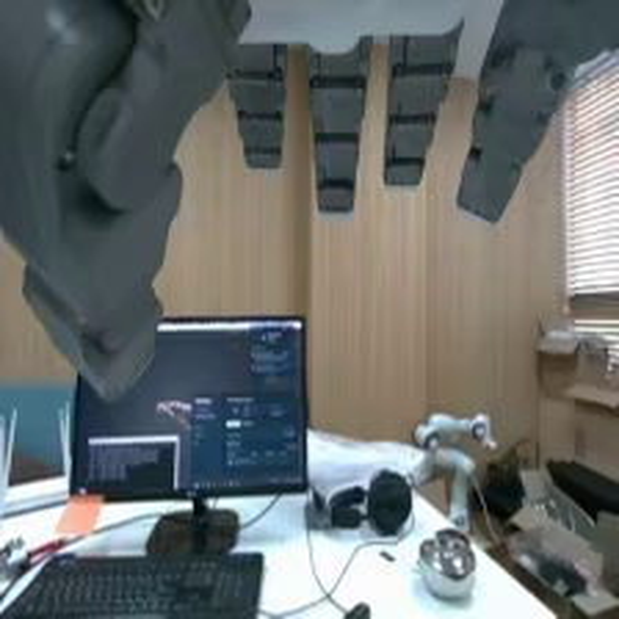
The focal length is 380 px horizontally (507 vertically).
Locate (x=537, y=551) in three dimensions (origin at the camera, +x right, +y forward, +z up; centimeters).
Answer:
(115.7, 193.9, -94.9)

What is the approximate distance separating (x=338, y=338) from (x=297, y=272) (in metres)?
0.501

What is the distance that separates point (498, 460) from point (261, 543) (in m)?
2.768

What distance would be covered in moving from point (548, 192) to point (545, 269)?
0.527 m

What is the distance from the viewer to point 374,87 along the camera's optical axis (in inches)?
105.31

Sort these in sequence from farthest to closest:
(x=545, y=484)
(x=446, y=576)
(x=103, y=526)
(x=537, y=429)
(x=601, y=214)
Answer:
1. (x=537, y=429)
2. (x=601, y=214)
3. (x=545, y=484)
4. (x=103, y=526)
5. (x=446, y=576)

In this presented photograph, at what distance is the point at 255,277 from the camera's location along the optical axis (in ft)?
8.810

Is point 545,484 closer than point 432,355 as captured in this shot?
Yes

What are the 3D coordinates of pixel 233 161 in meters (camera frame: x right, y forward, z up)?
(-0.562, 2.659, 0.774)

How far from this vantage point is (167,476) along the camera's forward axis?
89.0 centimetres

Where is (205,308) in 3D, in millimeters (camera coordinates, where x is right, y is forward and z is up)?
(-740, 2606, -2)

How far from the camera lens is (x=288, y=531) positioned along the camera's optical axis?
3.087 ft

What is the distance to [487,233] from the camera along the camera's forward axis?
3216 millimetres

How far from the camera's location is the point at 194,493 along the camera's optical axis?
89.2cm

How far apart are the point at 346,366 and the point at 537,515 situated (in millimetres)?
1291

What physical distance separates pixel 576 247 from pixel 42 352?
157.53 inches

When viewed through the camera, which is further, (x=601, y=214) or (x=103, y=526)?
(x=601, y=214)

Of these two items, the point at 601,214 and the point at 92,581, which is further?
the point at 601,214

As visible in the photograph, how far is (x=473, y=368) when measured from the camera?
3.119 metres

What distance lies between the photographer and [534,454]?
3174mm

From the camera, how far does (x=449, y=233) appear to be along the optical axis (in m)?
3.139

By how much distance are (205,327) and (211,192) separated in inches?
72.78

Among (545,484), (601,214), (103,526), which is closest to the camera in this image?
(103,526)
